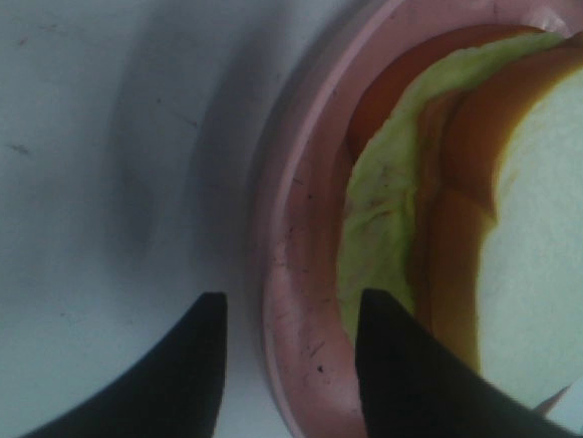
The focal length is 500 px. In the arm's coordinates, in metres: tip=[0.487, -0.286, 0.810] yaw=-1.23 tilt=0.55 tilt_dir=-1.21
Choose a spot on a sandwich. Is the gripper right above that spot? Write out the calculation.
Sandwich: at (535, 227)
Spot straight below the gripper: (208, 247)
Gap right in the picture ~ 0.089 m
Gap up in the picture ~ 0.008 m
Picture right, in the arm's axes = (cos(yaw), sin(yaw)) = (cos(-1.23), sin(-1.23)) = (0.334, -0.942)
Picture up, in the arm's axes = (-sin(yaw), cos(yaw)) = (0.942, 0.334)
Move = gap right * picture right + gap up * picture up = 0.089 * (0.334, -0.942) + 0.008 * (0.942, 0.334) = (0.037, -0.081) m
New position = tip + move = (0.487, -0.286) + (0.037, -0.081) = (0.524, -0.367) m
Distance to move = sqrt(0.037**2 + (-0.081)**2) = 0.089 m
Lined up (within 0.02 m)? 0.089 >= 0.02, so no
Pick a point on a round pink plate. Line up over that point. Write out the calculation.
Round pink plate: at (293, 227)
Spot straight below the gripper: (208, 247)
Gap right in the picture ~ 0.027 m
Gap up in the picture ~ 0.004 m
Picture right, in the arm's axes = (cos(yaw), sin(yaw)) = (cos(-1.23), sin(-1.23)) = (0.334, -0.942)
Picture up, in the arm's axes = (-sin(yaw), cos(yaw)) = (0.942, 0.334)
Move = gap right * picture right + gap up * picture up = 0.027 * (0.334, -0.942) + 0.004 * (0.942, 0.334) = (0.013, -0.024) m
New position = tip + move = (0.487, -0.286) + (0.013, -0.024) = (0.500, -0.310) m
Distance to move = sqrt(0.013**2 + (-0.024)**2) = 0.027 m
Lined up to begin with (within 0.02 m)? 0.027 >= 0.02, so no
